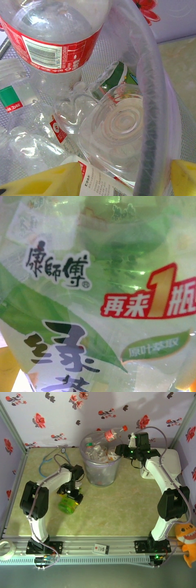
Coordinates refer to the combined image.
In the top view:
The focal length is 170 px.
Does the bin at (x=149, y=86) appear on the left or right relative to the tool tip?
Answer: Right!
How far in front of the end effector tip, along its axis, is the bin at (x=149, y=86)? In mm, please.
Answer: 19mm.
